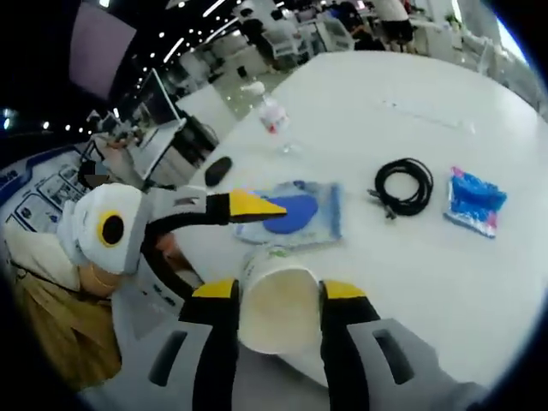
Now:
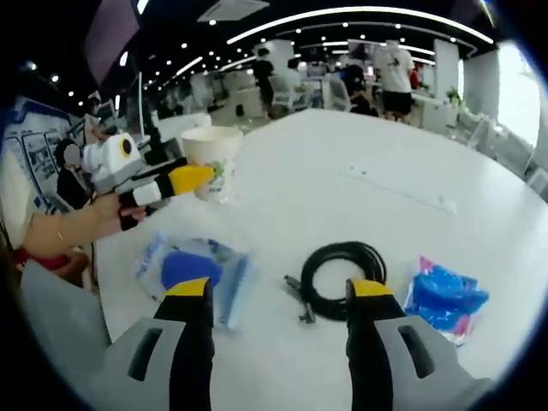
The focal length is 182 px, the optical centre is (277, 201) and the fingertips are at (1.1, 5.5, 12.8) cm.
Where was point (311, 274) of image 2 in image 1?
[382, 186]
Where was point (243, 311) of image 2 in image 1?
[345, 224]
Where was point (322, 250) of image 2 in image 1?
[384, 168]
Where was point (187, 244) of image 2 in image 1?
[274, 191]
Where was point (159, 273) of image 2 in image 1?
[260, 223]
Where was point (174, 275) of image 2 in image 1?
[276, 218]
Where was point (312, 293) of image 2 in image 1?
[388, 198]
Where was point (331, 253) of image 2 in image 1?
[391, 169]
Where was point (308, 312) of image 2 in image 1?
[390, 212]
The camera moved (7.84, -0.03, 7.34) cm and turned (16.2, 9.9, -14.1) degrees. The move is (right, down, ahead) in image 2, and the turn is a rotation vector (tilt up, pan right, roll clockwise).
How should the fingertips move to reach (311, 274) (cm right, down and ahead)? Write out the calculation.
Match in image 1: (382, 186)
Lens distortion: too large to triangulate
Depth by eye: about 20.7 cm
Right of the camera: about 4.1 cm
Down from the camera: about 8.8 cm
Offset = (right, down, depth) - fingertips = (4.1, 8.8, 20.7) - (1.1, 5.5, 12.8) = (3.0, 3.3, 7.9) cm
Would the fingertips close on that exact spot? no
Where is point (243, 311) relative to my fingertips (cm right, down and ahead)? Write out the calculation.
Match in image 1: (345, 224)
Lens distortion: too large to triangulate
Depth by eye: about 18.6 cm
Right of the camera: about -4.1 cm
Down from the camera: about 13.0 cm
Offset = (right, down, depth) - fingertips = (-4.1, 13.0, 18.6) - (1.1, 5.5, 12.8) = (-5.2, 7.5, 5.8) cm
Would the fingertips close on that exact spot? no
